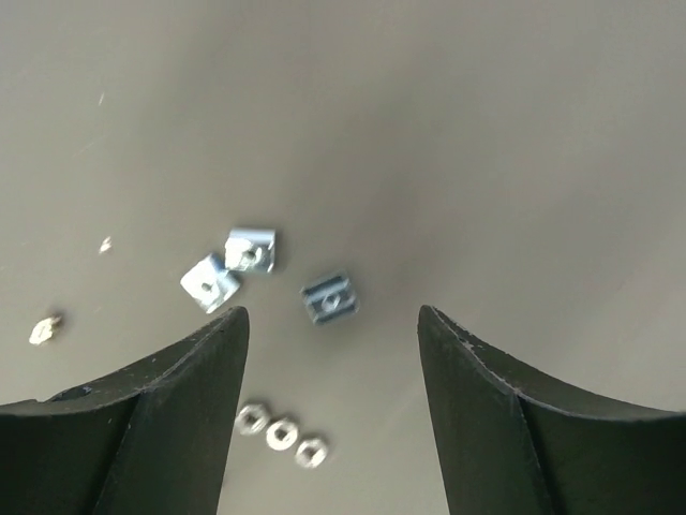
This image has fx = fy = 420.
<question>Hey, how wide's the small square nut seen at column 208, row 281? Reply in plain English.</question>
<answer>Somewhere near 1.9 centimeters.</answer>
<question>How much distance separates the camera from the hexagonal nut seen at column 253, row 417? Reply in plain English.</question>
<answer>19.6 centimeters, roughly.</answer>
